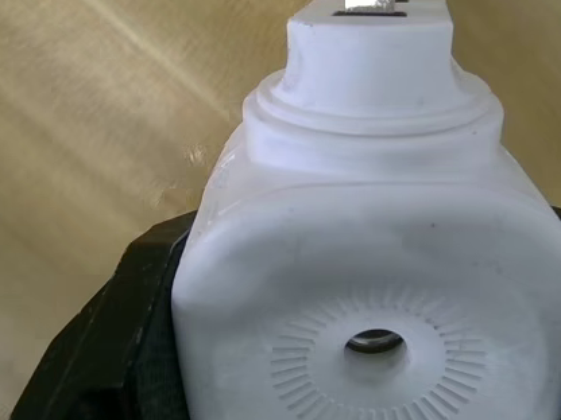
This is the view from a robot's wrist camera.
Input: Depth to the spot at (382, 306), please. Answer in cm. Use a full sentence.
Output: Looking through the camera, the spot at (382, 306) is about 7.1 centimeters away.
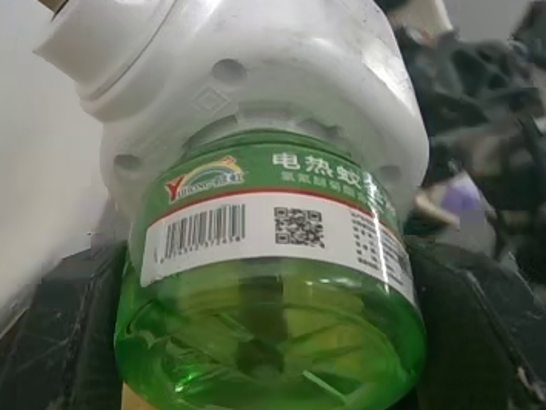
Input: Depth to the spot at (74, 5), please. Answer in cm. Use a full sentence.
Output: Looking through the camera, the spot at (74, 5) is about 9.0 centimeters away.
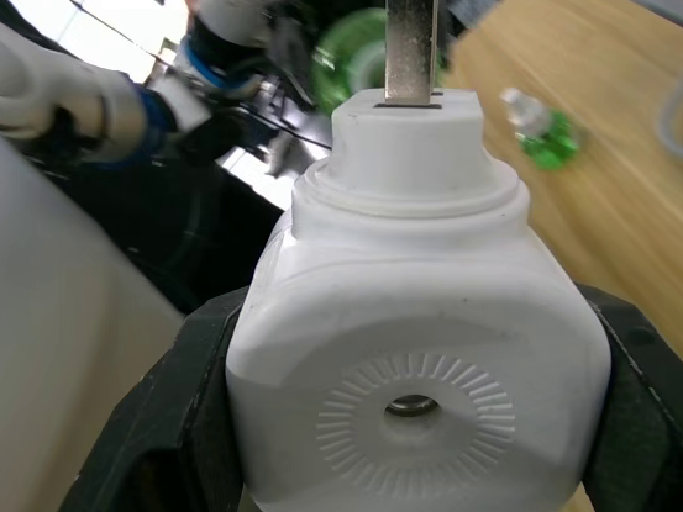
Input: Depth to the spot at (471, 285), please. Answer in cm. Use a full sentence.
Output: Looking through the camera, the spot at (471, 285) is about 6.3 centimeters away.
